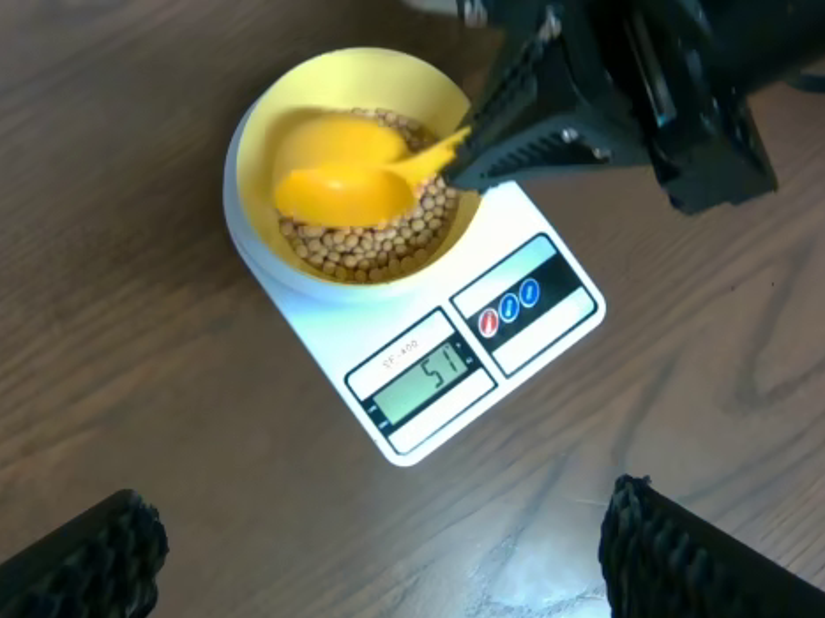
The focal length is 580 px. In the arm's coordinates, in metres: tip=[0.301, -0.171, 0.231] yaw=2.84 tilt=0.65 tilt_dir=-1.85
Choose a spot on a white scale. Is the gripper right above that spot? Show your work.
White scale: pixel (423, 354)
Where the gripper would land: (387, 460)
Gap right in the picture ~ 0.019 m
Gap up in the picture ~ 0.058 m
Picture right, in the arm's axes = (cos(yaw), sin(yaw)) = (cos(2.84), sin(2.84)) = (-0.955, 0.297)
Picture up, in the arm's axes = (-sin(yaw), cos(yaw)) = (-0.297, -0.955)
Move = gap right * picture right + gap up * picture up = 0.019 * (-0.955, 0.297) + 0.058 * (-0.297, -0.955) = (-0.035, -0.050) m
New position = tip + move = (0.301, -0.171) + (-0.035, -0.050) = (0.266, -0.221) m
Distance to move = sqrt((-0.035)**2 + (-0.050)**2) = 0.061 m
Lined up (within 0.02 m)? 0.061 >= 0.02, so no
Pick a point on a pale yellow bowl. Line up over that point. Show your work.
Pale yellow bowl: pixel (355, 78)
Where the gripper would land: (387, 460)
Gap right in the picture ~ -0.018 m
Gap up in the picture ~ 0.192 m
Picture right, in the arm's axes = (cos(yaw), sin(yaw)) = (cos(2.84), sin(2.84)) = (-0.955, 0.297)
Picture up, in the arm's axes = (-sin(yaw), cos(yaw)) = (-0.297, -0.955)
Move = gap right * picture right + gap up * picture up = -0.018 * (-0.955, 0.297) + 0.192 * (-0.297, -0.955) = (-0.040, -0.189) m
New position = tip + move = (0.301, -0.171) + (-0.040, -0.189) = (0.261, -0.360) m
Distance to move = sqrt((-0.040)**2 + (-0.189)**2) = 0.193 m
Lined up before moving (within 0.02 m)? 0.193 >= 0.02, so no
